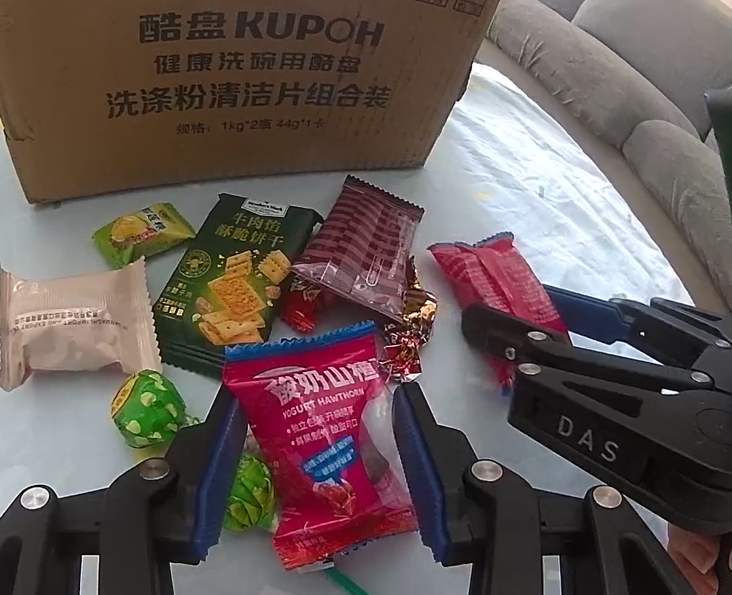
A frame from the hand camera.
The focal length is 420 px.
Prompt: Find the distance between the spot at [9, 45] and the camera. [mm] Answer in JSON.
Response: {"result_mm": 90}

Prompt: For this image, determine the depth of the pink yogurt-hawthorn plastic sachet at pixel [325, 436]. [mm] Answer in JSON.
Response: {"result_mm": 106}

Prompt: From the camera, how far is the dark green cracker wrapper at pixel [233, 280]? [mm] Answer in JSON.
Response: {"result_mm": 156}

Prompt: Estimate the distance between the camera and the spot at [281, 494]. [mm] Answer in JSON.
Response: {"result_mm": 105}

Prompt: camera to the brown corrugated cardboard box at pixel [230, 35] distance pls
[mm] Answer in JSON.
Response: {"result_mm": 135}

